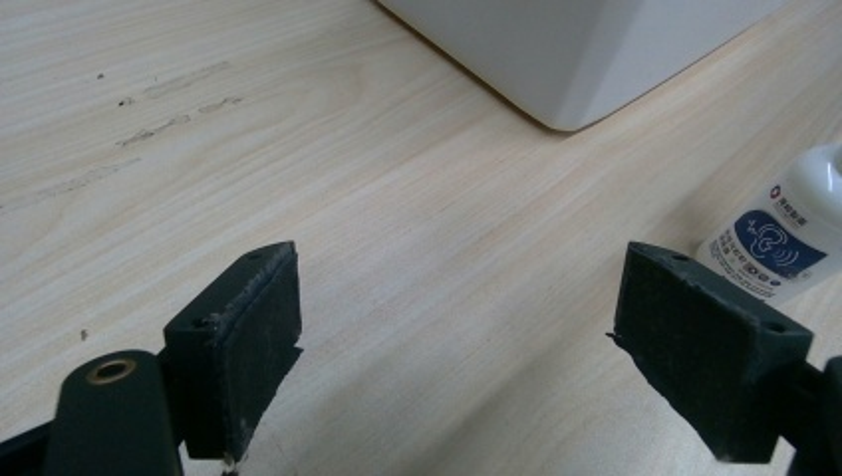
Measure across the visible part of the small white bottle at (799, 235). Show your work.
Real span ≈ 2.8 cm
Endpoints: (763, 195), (833, 273)
Span in the image = sqrt((833 - 763)^2 + (273 - 195)^2) = 105 px
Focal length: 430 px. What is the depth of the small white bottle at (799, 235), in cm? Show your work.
Distance from the camera = focal length * real span / span in the image = 430 * 2.8 / 105 = 11.5 cm
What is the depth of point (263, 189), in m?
0.163
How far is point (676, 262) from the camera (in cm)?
8.3
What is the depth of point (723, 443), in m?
0.069
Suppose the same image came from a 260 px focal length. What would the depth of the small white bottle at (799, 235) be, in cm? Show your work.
Distance from the camera = focal length * real span / span in the image = 260 * 2.8 / 105 = 6.9 cm
